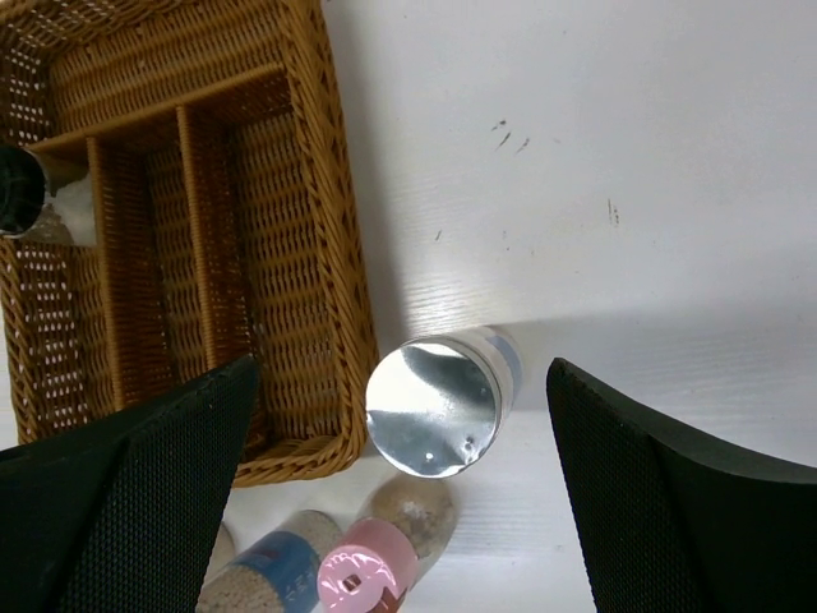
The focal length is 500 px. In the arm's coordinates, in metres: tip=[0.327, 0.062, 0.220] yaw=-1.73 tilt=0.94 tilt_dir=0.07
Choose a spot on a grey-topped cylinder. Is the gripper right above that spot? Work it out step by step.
Grey-topped cylinder: pixel (441, 395)
Going straight down, the gripper lands at: (447, 354)
Error right in the image ~ -0.003 m
Error up in the image ~ -0.016 m
Image right, in the arm's axes = (cos(yaw), sin(yaw)) = (cos(-1.73), sin(-1.73)) = (-0.159, -0.987)
Image up, in the arm's axes = (-sin(yaw), cos(yaw)) = (0.987, -0.159)
Move = error right * image right + error up * image up = -0.003 * (-0.159, -0.987) + (-0.016) * (0.987, -0.159) = (-0.015, 0.006) m
New position = tip + move = (0.327, 0.062) + (-0.015, 0.006) = (0.312, 0.068) m
Distance to move = sqrt((-0.015)**2 + 0.006**2) = 0.016 m
Lined up (within 0.02 m)? 0.016 < 0.02, so yes
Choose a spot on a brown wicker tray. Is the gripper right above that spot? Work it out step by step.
Brown wicker tray: pixel (197, 109)
Going straight down, the gripper lands at: (447, 354)
Error right in the image ~ -0.208 m
Error up in the image ~ 0.166 m
Image right, in the arm's axes = (cos(yaw), sin(yaw)) = (cos(-1.73), sin(-1.73)) = (-0.159, -0.987)
Image up, in the arm's axes = (-sin(yaw), cos(yaw)) = (0.987, -0.159)
Move = error right * image right + error up * image up = -0.208 * (-0.159, -0.987) + 0.166 * (0.987, -0.159) = (0.197, 0.179) m
New position = tip + move = (0.327, 0.062) + (0.197, 0.179) = (0.524, 0.241) m
Distance to move = sqrt(0.197**2 + 0.179**2) = 0.266 m
Lined up (within 0.02 m)? 0.266 >= 0.02, so no
